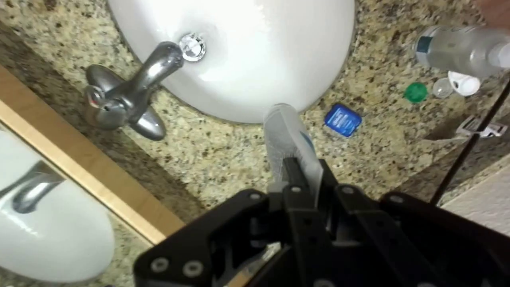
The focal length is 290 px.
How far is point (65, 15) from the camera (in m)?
0.441
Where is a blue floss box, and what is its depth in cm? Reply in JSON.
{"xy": [342, 120], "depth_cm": 47.9}
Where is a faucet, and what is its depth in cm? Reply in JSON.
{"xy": [117, 98], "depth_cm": 42.9}
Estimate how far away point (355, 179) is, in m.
0.542
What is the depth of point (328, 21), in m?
0.442
